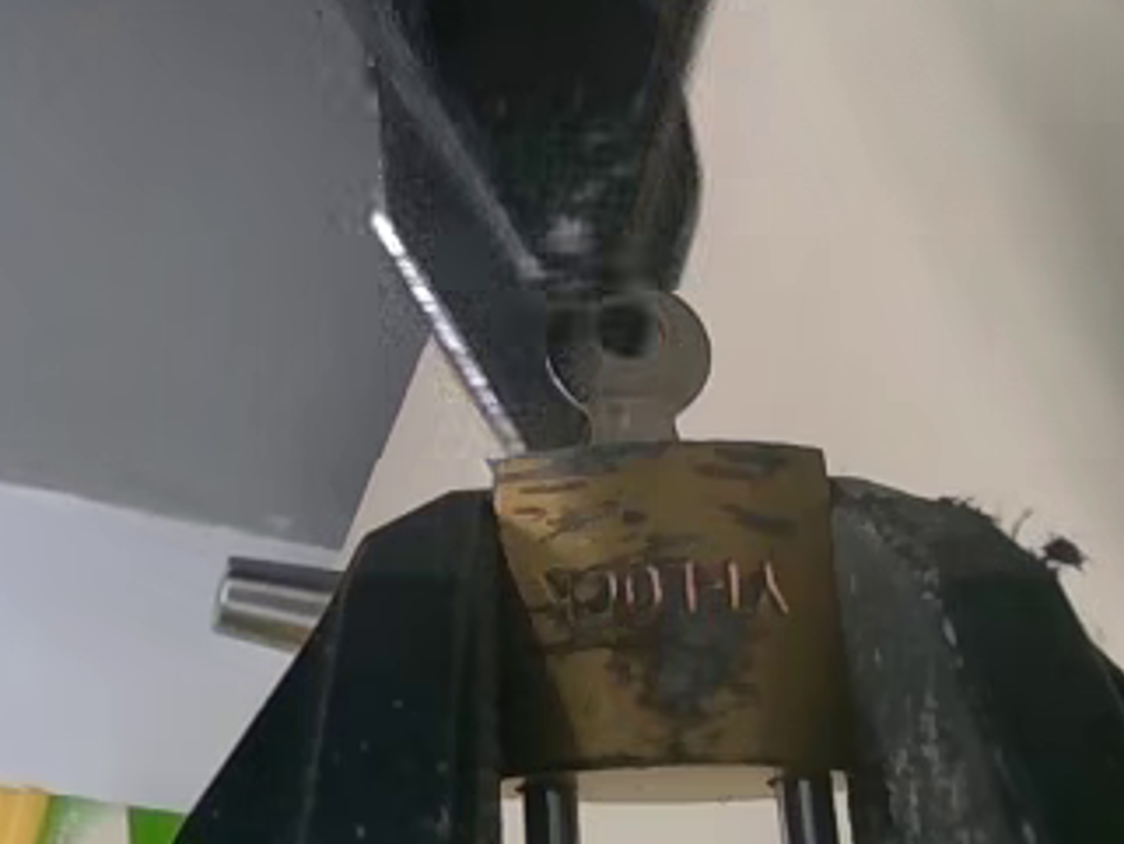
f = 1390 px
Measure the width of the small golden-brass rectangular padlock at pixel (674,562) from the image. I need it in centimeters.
2.0 cm

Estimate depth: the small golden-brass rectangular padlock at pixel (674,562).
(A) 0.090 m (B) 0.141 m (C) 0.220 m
A

